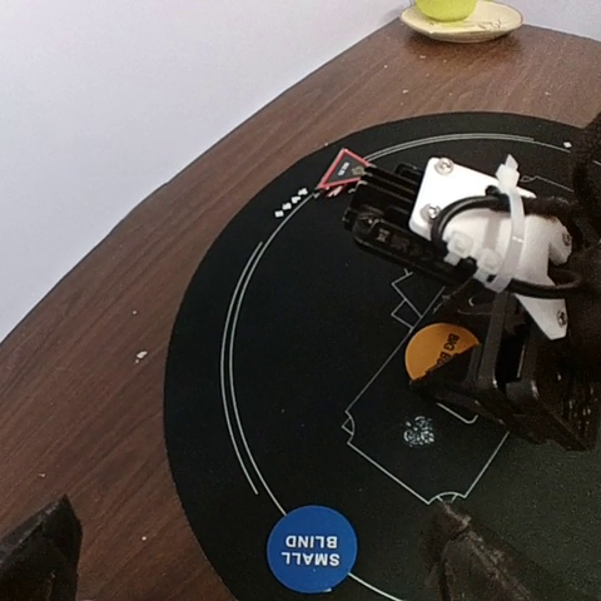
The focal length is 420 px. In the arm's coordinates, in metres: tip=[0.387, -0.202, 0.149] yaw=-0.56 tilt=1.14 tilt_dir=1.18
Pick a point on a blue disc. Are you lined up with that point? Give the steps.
Blue disc: pixel (312, 550)
Spot straight below the gripper: (336, 567)
Gap right in the picture ≈ -0.012 m
Gap up in the picture ≈ 0.010 m
Picture right, in the arm's axes = (cos(yaw), sin(yaw)) = (cos(-0.56), sin(-0.56)) = (0.847, -0.531)
Picture up, in the arm's axes = (-sin(yaw), cos(yaw)) = (0.531, 0.847)
Move = gap right * picture right + gap up * picture up = -0.012 * (0.847, -0.531) + 0.010 * (0.531, 0.847) = (-0.005, 0.015) m
Goal = tip + move = (0.387, -0.202) + (-0.005, 0.015) = (0.382, -0.187) m
Distance to move = sqrt((-0.005)^2 + 0.015^2) = 0.016 m
Lined up (within 0.02 m)? 0.016 < 0.02, so yes
